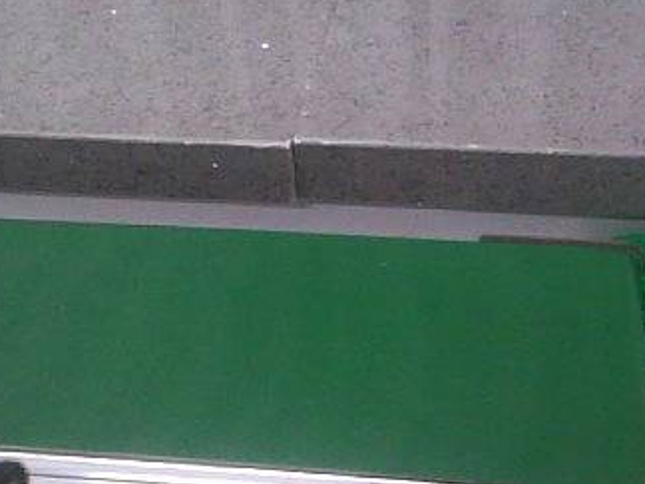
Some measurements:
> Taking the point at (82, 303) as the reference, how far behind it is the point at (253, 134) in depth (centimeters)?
7.5 centimetres.
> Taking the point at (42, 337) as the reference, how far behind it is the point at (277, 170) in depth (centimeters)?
9.0 centimetres.
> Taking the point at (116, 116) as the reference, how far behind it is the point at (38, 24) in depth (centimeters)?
10.0 centimetres.
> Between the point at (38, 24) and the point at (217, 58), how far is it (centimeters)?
13.6 centimetres.
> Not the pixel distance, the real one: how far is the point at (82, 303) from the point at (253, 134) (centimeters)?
13.8 centimetres.
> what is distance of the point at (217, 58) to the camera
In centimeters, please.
61.1 centimetres.
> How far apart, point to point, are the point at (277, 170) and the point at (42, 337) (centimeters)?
15.9 centimetres.
